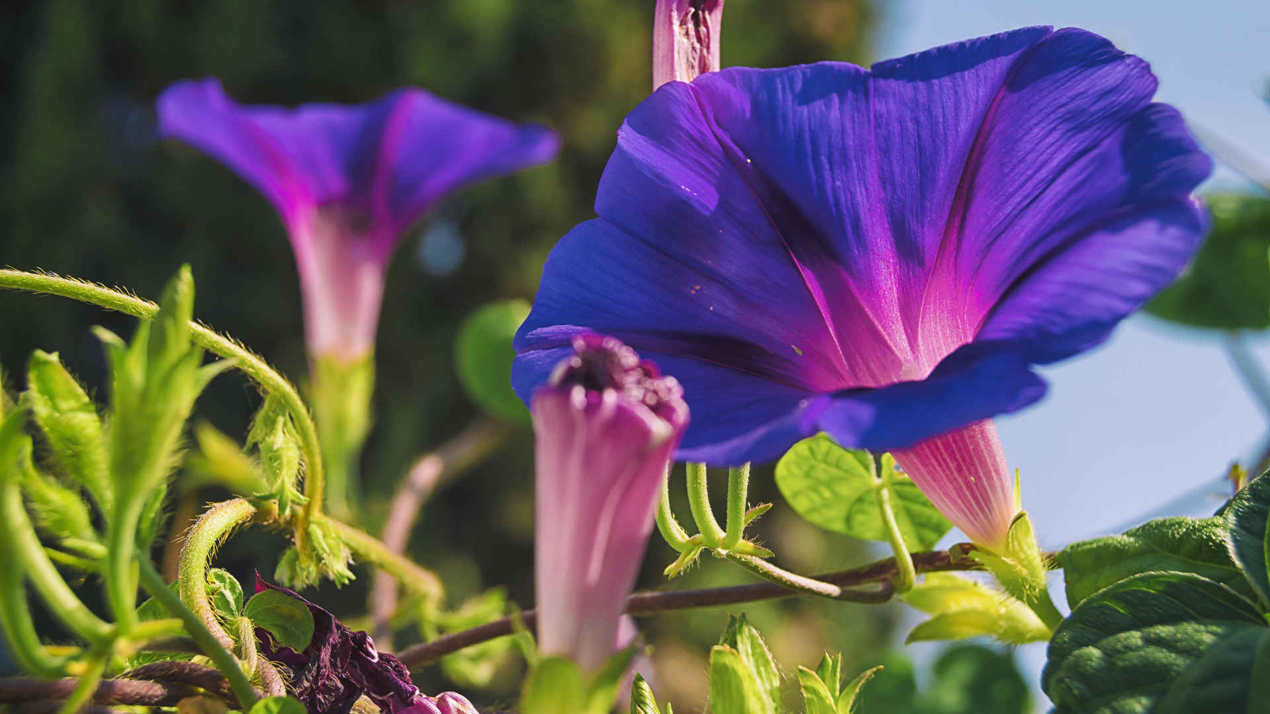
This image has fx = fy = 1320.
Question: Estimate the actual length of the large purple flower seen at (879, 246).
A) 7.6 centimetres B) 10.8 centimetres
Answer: A) 7.6 centimetres

